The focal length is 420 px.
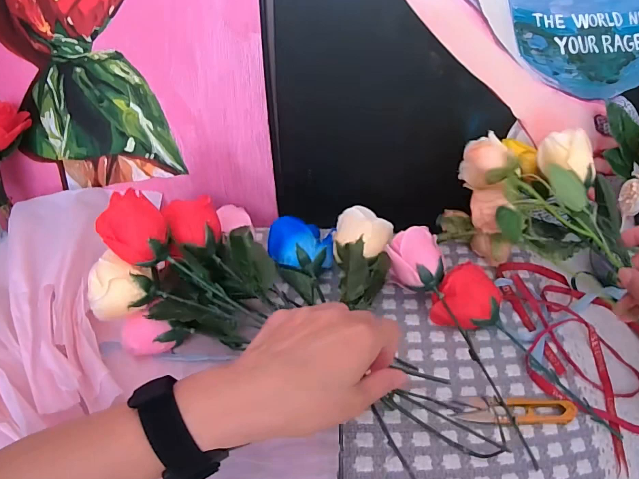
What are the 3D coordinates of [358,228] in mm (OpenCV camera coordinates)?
(35, -10, 370)

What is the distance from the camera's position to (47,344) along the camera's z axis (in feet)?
0.866

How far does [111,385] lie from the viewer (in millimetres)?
276

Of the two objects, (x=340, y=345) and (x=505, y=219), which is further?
(x=505, y=219)

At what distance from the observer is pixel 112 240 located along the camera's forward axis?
292 millimetres

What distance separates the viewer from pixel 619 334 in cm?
32.3

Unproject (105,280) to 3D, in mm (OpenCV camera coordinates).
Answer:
(-171, 32, 300)

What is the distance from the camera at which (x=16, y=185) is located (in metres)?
0.457

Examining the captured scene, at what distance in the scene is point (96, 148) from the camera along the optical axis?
426mm

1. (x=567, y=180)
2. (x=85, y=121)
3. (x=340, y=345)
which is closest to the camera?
(x=340, y=345)

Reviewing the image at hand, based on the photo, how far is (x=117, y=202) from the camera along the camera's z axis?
0.291 metres

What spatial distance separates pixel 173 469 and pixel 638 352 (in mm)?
398

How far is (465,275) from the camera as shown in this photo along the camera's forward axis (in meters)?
0.339

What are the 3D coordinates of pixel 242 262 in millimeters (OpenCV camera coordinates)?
(-58, 17, 310)

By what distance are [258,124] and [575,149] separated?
299 millimetres

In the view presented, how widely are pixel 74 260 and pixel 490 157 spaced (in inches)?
15.04

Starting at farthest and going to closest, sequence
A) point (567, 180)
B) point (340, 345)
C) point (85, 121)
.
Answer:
point (85, 121) → point (567, 180) → point (340, 345)

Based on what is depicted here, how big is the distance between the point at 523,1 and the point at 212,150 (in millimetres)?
341

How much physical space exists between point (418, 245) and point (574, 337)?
175 mm

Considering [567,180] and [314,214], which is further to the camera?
[314,214]

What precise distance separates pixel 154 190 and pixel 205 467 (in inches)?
13.54

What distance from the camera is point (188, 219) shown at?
0.329 m
